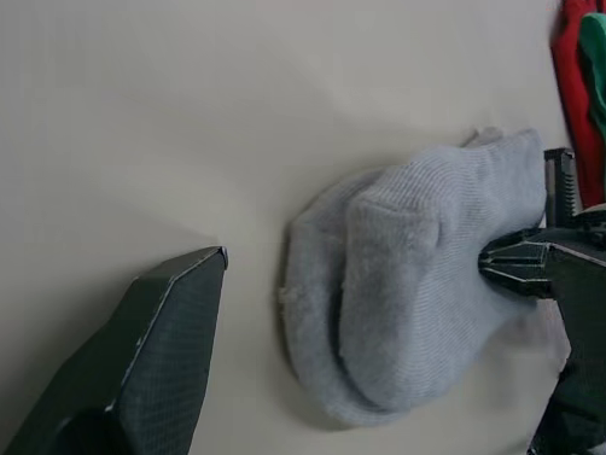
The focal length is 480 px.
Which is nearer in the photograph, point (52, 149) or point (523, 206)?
point (52, 149)

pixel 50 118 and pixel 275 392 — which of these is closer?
pixel 50 118

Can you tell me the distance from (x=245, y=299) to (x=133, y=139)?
0.04 meters

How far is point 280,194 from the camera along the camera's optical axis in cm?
11.2

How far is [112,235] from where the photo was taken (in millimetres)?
86

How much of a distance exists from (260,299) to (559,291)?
0.06 metres

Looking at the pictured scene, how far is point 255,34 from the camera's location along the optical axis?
10.8cm

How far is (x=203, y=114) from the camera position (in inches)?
3.87

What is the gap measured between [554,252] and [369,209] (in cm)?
3.9

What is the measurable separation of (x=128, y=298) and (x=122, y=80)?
40 millimetres

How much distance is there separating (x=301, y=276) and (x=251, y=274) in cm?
1.2

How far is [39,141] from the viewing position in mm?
77

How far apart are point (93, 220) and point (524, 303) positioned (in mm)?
185

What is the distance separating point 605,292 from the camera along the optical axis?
7.7 cm

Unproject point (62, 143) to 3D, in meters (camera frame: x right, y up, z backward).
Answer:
(-0.039, 0.014, -0.080)

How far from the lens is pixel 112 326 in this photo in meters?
0.07

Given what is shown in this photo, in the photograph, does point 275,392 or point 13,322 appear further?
point 275,392

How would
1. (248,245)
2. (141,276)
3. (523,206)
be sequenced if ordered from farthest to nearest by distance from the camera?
(523,206)
(248,245)
(141,276)

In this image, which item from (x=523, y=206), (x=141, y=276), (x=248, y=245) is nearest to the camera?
(x=141, y=276)

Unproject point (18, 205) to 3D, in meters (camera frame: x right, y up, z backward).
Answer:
(-0.044, 0.003, -0.076)

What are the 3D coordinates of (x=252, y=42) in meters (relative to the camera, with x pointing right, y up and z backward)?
(-0.011, 0.042, -0.108)

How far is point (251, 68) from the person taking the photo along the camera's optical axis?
10.7 cm

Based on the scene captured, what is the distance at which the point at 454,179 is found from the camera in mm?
119
